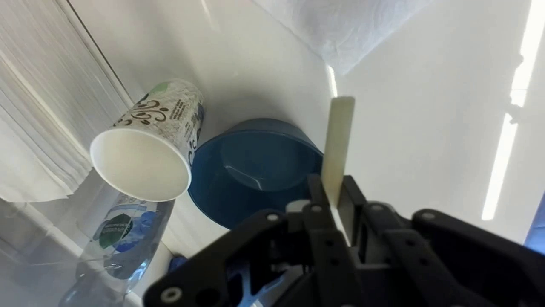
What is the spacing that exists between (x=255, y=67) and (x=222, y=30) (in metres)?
0.049

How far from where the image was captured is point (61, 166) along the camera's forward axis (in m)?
0.288

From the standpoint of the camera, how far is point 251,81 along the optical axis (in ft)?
1.122

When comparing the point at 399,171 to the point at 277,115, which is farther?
the point at 399,171

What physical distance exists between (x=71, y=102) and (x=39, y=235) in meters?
0.190

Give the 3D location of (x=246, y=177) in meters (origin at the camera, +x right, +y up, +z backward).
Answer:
(-0.039, -0.030, -0.436)

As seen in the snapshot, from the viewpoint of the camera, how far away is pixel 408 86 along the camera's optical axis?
0.327m

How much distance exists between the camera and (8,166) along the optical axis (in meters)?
0.272

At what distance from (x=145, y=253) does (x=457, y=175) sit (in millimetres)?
403

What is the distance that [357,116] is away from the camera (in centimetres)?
35.8

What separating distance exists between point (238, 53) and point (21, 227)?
1.062ft

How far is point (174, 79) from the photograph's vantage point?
34.9cm

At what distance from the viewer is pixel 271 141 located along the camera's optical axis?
39.1 cm

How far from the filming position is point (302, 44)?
30.9 cm

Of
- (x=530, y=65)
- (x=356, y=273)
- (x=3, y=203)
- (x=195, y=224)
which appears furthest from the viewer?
(x=195, y=224)

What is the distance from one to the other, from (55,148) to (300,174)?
268 mm

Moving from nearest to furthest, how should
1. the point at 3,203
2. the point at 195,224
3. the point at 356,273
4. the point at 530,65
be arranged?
the point at 356,273, the point at 530,65, the point at 3,203, the point at 195,224

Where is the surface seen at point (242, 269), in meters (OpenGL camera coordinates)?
(-0.010, -0.037, -0.100)

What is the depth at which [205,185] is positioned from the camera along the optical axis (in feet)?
1.344

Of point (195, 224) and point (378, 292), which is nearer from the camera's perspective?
point (378, 292)

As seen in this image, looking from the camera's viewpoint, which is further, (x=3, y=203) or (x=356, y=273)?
(x=3, y=203)

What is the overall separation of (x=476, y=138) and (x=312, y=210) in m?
0.323

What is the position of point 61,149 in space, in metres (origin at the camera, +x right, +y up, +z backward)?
(-0.198, 0.006, -0.290)
